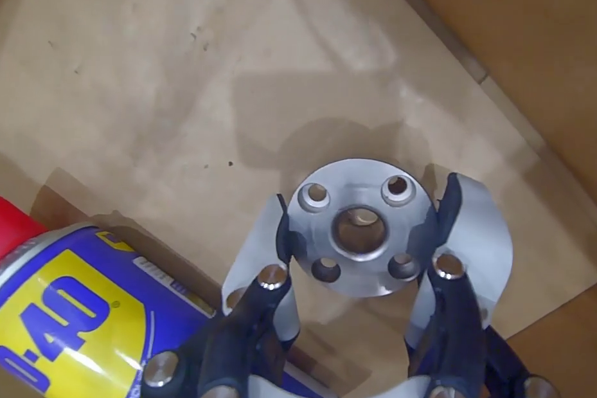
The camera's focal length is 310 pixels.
- How far should the jaws open to grab the round metal flange at (365, 225)? Tell me briefly.
- It's about 2.0 inches across.
- Looking at this photo, what's the depth of the round metal flange at (365, 225)? Tell me briefly.
- 4.7 inches.
